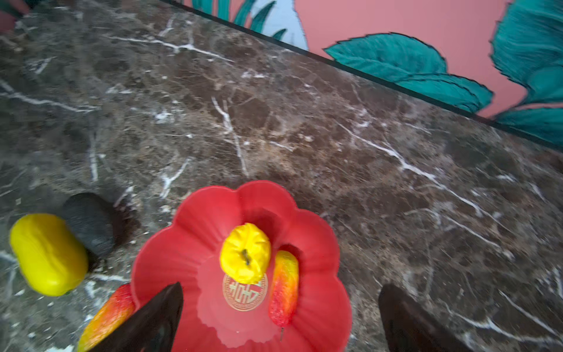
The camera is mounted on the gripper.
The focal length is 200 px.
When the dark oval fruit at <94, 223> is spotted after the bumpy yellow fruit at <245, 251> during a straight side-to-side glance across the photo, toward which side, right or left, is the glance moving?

left

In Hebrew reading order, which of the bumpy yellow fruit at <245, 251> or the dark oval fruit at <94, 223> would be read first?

the bumpy yellow fruit

